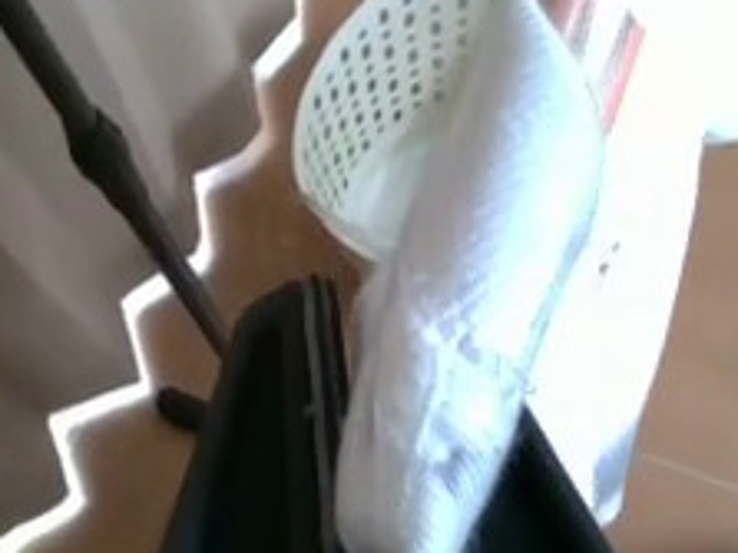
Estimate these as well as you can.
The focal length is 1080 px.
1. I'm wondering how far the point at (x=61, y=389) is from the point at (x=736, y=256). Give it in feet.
2.9
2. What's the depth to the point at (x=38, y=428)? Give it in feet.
4.3
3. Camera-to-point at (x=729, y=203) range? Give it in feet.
4.9
